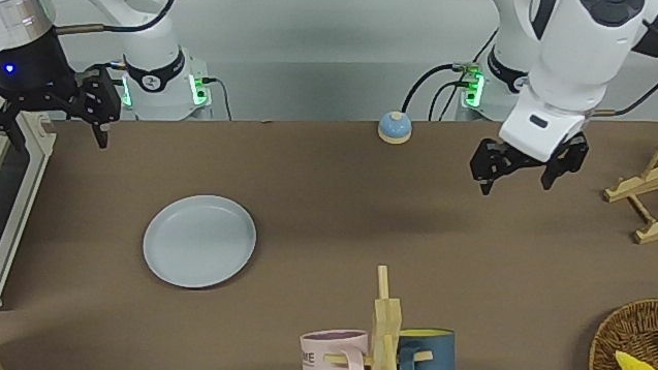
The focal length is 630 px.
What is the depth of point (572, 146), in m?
0.844
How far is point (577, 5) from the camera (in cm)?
62.7
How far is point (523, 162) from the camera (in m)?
0.834
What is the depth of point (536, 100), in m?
0.728
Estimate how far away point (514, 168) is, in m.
0.848
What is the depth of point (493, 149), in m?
0.824
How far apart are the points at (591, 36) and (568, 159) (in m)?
0.277
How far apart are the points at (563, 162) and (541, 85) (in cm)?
20.2
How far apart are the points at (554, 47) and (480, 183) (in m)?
0.263
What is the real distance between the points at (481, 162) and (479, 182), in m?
0.060
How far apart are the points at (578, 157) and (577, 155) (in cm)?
0.8
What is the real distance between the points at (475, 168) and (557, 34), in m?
0.243
